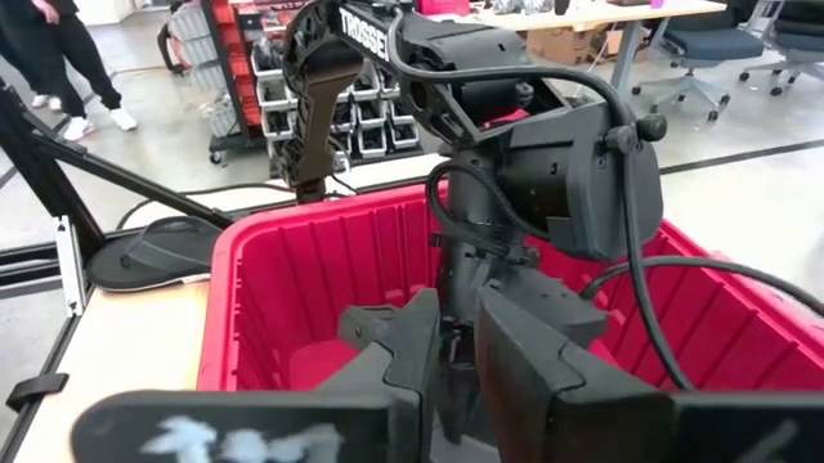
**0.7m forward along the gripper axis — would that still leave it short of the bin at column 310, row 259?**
no

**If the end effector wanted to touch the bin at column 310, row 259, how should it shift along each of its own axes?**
left: 0.126m, then down: 0.134m, then forward: 0.333m

